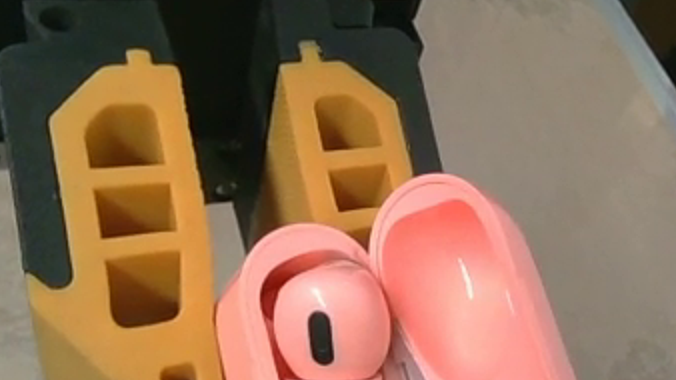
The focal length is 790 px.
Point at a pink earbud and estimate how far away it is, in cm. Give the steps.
Position in the image: (333, 323)
Edge pixels: (282, 359), (390, 336)
Size in pixels = sqrt((390 - 282)^2 + (359 - 336)^2) = 110 px
Actual size ≈ 1.4 cm
Depth = focal length * actual size / size in pixels = 790 * 1.4 / 110 = 10.1 cm
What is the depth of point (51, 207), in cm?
11.2
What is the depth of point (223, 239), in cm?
49.6
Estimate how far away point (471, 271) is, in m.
0.110
